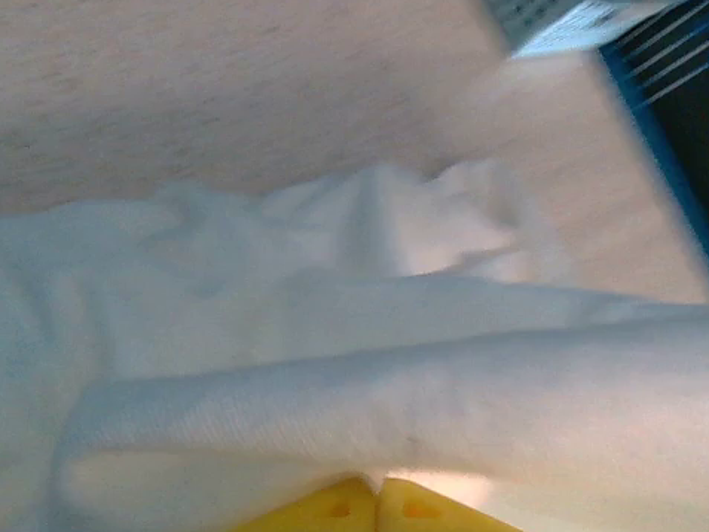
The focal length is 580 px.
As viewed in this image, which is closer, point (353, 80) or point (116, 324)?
point (116, 324)

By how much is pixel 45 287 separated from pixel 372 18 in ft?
1.10

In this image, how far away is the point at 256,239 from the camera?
294 millimetres

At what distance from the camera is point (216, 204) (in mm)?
303

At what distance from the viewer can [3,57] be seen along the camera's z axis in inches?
11.24

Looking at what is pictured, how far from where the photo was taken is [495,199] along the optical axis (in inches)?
17.20

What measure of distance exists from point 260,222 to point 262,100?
93mm

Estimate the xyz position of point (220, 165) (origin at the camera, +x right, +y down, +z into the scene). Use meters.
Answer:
(-0.074, -0.055, 0.326)

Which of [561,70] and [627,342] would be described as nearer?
[627,342]

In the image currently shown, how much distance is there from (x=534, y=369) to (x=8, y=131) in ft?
0.91

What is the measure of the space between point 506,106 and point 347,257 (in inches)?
10.08

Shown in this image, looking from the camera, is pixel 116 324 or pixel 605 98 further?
pixel 605 98

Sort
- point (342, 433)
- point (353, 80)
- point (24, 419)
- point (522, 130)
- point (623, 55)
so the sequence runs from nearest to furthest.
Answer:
point (342, 433) → point (24, 419) → point (353, 80) → point (522, 130) → point (623, 55)

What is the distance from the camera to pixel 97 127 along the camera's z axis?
29.7 centimetres

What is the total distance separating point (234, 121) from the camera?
0.34m

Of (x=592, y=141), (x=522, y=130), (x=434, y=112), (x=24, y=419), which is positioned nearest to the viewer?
(x=24, y=419)

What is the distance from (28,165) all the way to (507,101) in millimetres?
373

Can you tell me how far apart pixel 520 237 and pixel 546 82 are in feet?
0.63

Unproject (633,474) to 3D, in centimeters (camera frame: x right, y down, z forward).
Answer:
(4.1, 3.1, 8.2)

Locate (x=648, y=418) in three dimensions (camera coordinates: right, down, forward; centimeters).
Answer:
(4.3, 2.2, 8.1)

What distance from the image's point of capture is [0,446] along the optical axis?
179 millimetres

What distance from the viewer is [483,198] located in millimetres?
430

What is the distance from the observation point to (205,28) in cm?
35.7
